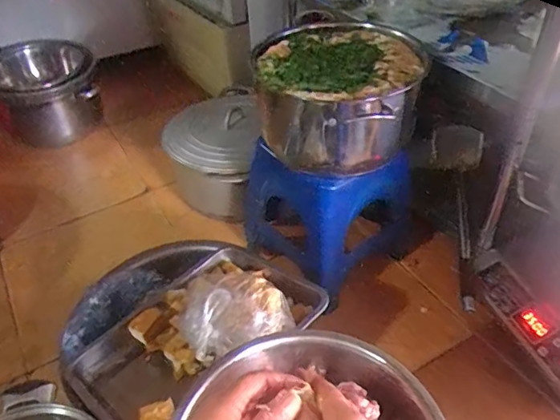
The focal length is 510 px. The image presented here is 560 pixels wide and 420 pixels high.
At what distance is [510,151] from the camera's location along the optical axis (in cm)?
94.5

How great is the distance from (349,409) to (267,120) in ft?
2.287

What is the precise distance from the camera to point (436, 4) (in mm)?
1063

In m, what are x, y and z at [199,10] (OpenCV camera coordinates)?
(-0.306, -0.757, 1.926)

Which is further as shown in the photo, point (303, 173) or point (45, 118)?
point (45, 118)

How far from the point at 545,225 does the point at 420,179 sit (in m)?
0.284

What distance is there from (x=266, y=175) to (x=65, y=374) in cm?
53.7

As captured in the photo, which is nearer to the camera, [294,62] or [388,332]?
[294,62]

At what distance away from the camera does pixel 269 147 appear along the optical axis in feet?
3.366

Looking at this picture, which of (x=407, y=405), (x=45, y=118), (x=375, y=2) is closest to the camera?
(x=407, y=405)

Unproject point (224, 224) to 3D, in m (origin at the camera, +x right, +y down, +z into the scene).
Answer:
(-0.153, 0.041, 1.392)

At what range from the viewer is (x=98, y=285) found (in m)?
0.966

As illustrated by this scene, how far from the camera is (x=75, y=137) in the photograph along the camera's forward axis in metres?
1.918

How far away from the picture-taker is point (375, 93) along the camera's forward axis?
84.3 centimetres

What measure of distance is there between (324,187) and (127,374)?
1.614 feet

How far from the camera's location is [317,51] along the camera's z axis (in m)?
0.951

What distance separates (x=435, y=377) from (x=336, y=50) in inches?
25.44

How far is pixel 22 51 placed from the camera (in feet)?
6.150

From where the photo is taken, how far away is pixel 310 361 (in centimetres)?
61.6

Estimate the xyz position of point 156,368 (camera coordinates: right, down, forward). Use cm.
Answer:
(-21.7, 27.9, 89.3)

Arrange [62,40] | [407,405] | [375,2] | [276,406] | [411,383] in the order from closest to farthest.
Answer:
[276,406] < [411,383] < [407,405] < [375,2] < [62,40]

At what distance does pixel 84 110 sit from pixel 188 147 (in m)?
0.733
